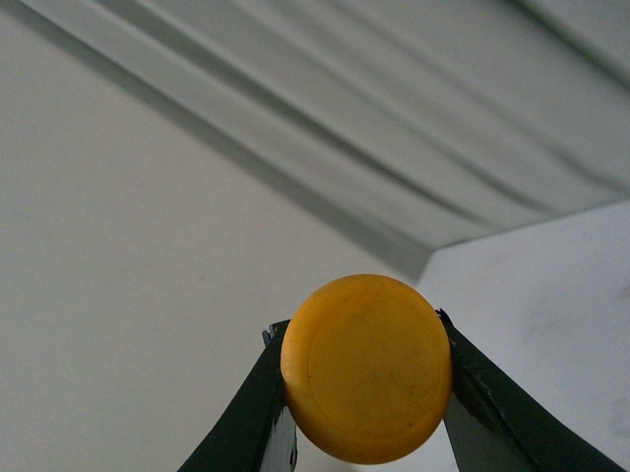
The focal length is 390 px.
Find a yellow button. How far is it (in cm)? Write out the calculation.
Position in the image: (366, 358)
Endpoints: (282, 375), (450, 363)
Size in the image = sqrt((450 - 282)^2 + (375 - 363)^2) = 168 px
True size: about 3.5 cm
Distance from the camera = focal length * true size / size in the image = 390 * 3.5 / 168 = 8.1 cm
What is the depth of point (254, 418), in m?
0.067
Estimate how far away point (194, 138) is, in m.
0.838
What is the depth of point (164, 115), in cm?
83.1
